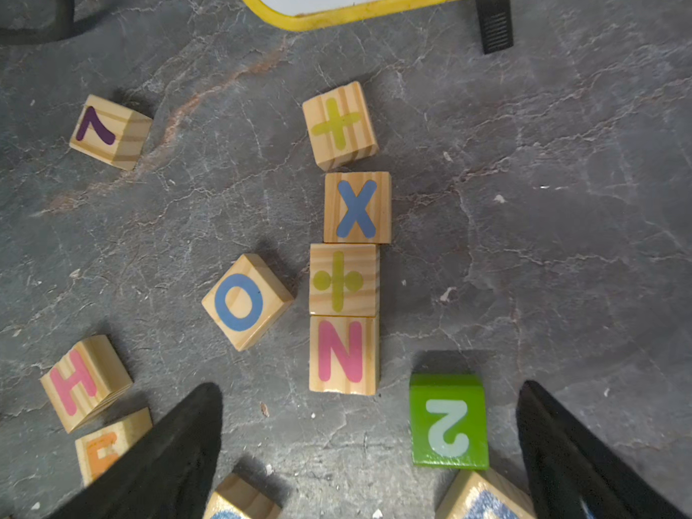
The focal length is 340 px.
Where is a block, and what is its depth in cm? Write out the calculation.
Position in the image: (248, 298)
Opposite edges: (222, 277), (270, 325)
Apparent span = √((270 - 222)² + (325 - 277)²) = 68 px
True span ≈ 3.1 cm
Distance = focal length · true span / apparent span = 340 · 3.1 / 68 = 15.5 cm
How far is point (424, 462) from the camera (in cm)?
13.6
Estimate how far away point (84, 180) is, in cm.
19.6
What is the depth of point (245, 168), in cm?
18.0
